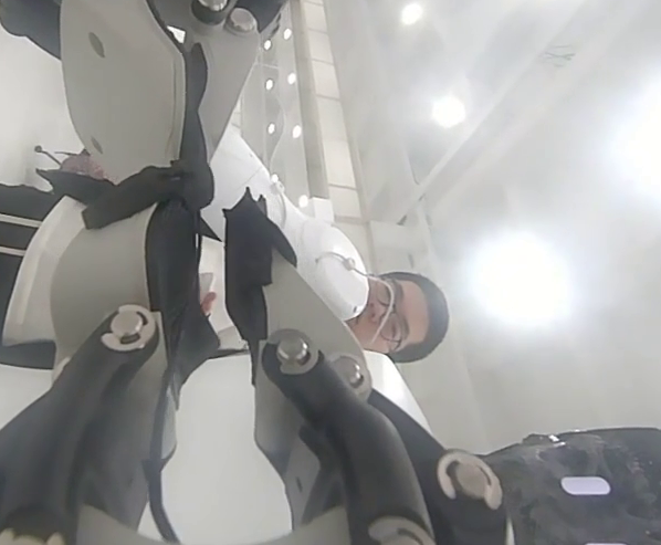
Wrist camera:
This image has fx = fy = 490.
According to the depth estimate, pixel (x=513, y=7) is 4.77 meters from the camera.
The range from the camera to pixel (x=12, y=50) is 2.58 meters.
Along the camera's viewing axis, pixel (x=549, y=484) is 0.52 meters out.
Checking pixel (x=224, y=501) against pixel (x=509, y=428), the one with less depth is pixel (x=224, y=501).
